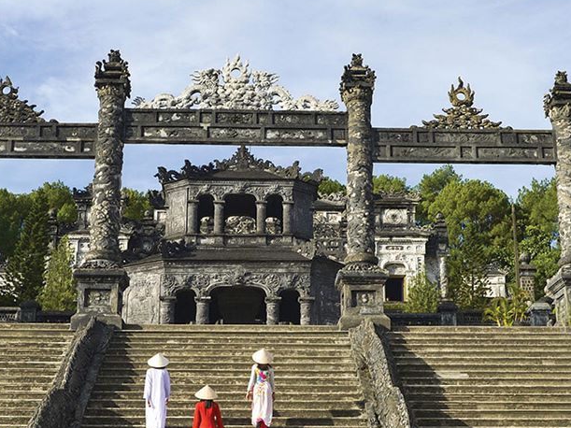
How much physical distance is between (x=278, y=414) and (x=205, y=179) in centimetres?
2527

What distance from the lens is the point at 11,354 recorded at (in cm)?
1483

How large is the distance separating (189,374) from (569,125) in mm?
11207

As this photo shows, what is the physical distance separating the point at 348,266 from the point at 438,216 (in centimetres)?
2973

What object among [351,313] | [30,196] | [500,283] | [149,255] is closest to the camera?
[351,313]

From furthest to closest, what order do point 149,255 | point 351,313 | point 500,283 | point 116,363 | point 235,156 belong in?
point 500,283 → point 235,156 → point 149,255 → point 351,313 → point 116,363

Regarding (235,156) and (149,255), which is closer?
(149,255)

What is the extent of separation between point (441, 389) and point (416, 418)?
1.44 meters

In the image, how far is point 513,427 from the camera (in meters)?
12.6

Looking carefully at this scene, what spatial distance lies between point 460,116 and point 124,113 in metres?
7.90

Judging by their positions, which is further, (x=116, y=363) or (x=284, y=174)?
(x=284, y=174)

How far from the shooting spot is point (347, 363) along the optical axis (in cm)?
1482

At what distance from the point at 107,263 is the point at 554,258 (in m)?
34.4

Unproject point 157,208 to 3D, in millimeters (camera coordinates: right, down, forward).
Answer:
(-6052, -242, 41296)

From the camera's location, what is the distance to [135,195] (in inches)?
2478

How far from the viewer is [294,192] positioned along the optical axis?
37.7 metres

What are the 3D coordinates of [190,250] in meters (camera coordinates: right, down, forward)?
(-3.62, 1.40, 33.20)

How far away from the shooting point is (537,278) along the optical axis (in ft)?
159

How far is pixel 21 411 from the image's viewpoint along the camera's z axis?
1264 centimetres

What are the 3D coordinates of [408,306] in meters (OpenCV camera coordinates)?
(4.67, 3.53, 33.75)

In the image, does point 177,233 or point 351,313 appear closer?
point 351,313

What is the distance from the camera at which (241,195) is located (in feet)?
123

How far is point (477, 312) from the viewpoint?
25478 millimetres
